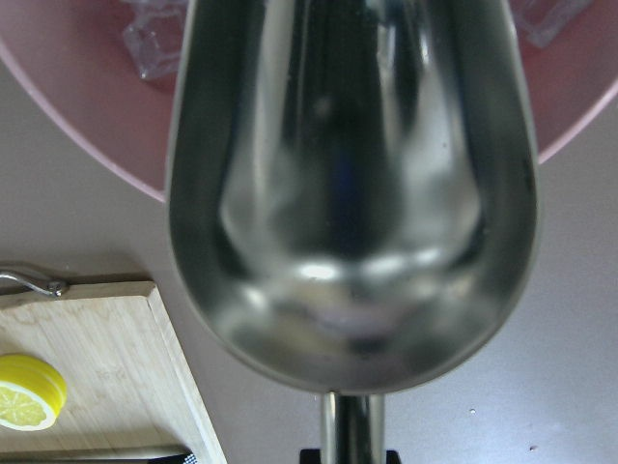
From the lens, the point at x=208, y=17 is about 4.9in away.
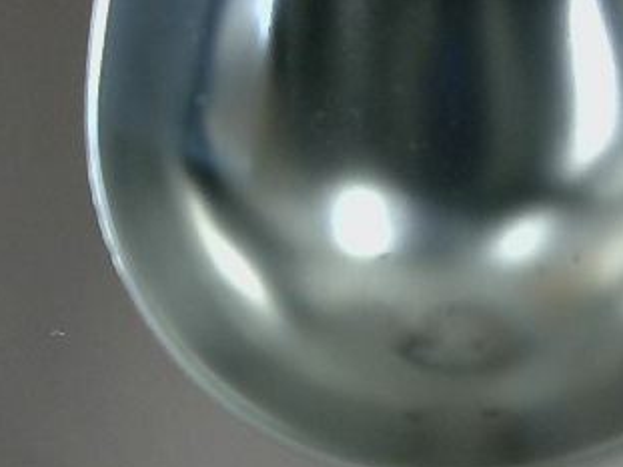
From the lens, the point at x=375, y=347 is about 4.2in away.
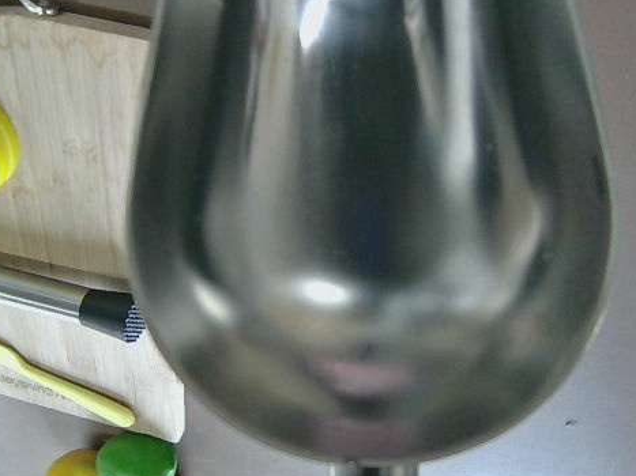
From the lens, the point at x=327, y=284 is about 4.4in away.
